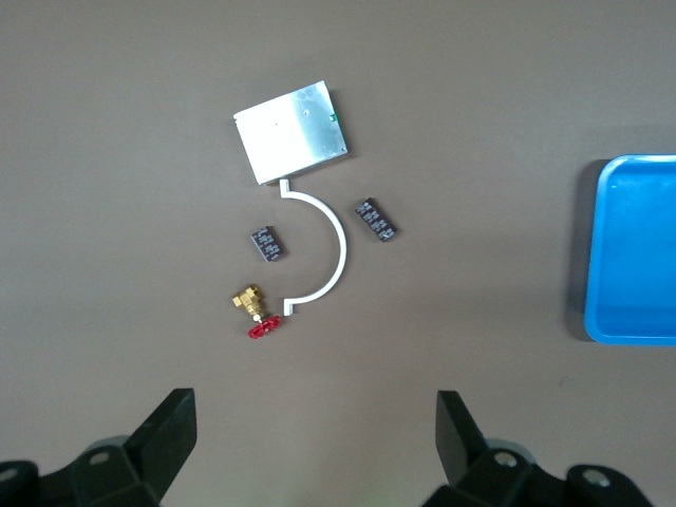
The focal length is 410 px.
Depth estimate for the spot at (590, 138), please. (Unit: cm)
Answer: 56.5 centimetres.
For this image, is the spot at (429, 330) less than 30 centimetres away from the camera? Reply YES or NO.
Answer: NO.
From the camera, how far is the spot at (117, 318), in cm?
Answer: 64.1 centimetres.
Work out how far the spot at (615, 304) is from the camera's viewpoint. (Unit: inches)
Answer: 23.5 inches.
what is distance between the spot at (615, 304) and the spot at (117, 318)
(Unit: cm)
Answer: 75.7 centimetres.
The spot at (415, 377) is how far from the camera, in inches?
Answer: 24.9 inches.
